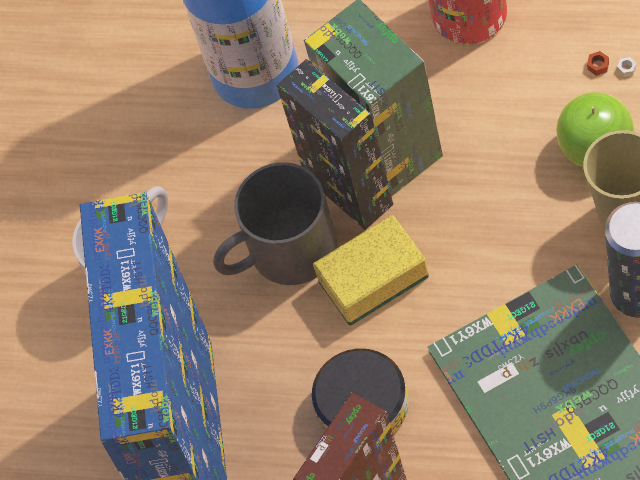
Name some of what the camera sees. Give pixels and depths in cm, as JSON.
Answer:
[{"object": "can", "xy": [364, 381], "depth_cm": 216.3}, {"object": "box", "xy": [381, 87], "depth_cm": 213.6}]

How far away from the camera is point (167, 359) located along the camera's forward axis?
192.9 cm

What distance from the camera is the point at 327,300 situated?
2244 mm

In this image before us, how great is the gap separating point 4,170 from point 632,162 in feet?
2.02

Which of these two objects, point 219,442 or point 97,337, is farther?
point 219,442

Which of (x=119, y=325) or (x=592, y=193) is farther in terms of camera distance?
(x=592, y=193)

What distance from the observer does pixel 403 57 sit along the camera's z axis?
2147mm

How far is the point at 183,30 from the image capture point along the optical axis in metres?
2.40

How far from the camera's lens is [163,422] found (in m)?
1.88

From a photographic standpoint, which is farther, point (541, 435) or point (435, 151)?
point (435, 151)

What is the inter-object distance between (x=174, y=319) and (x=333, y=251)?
25.5cm

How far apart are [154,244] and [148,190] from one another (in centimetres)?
27.9

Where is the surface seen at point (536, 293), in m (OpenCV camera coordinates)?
(0.198, 0.049, 2.206)

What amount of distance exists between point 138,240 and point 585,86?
0.55 metres

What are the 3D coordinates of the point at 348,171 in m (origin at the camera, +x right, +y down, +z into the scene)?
(0.026, -0.062, 2.171)

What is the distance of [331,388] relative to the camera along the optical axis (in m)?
2.17

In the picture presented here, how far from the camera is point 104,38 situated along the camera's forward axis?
241.2cm

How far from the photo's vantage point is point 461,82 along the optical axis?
2.33 meters
